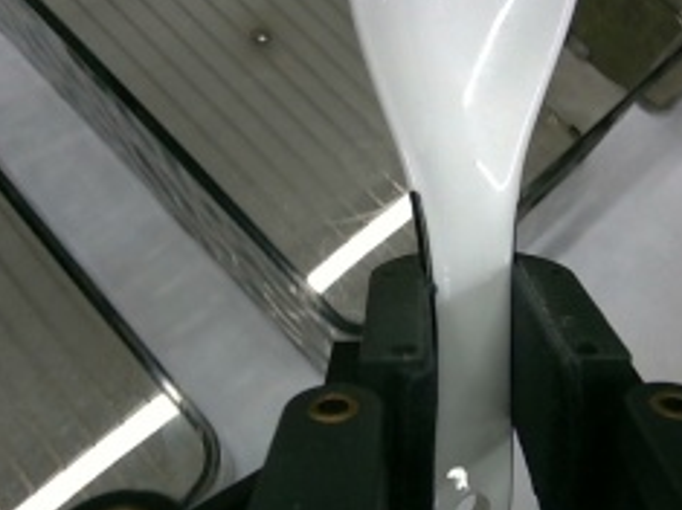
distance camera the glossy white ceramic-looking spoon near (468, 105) 8.7 centimetres
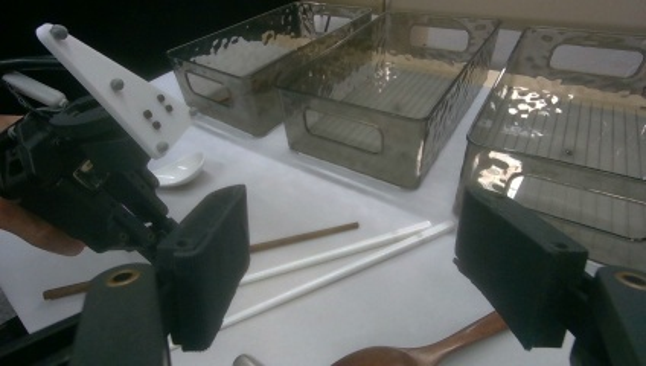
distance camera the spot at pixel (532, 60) 39.8 centimetres
